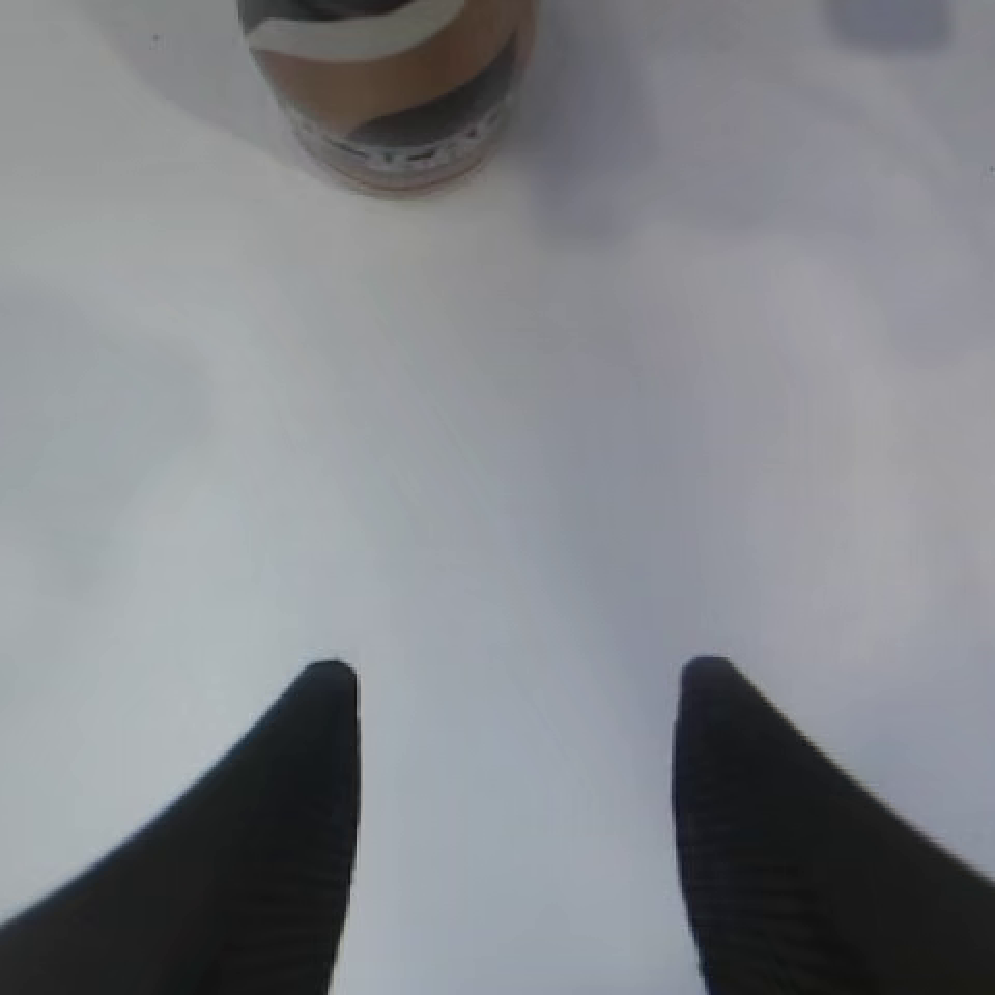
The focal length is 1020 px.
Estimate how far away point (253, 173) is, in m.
0.273
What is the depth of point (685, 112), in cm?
27.8
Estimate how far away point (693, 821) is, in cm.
10.9
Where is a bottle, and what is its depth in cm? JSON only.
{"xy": [394, 88], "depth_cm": 18.5}
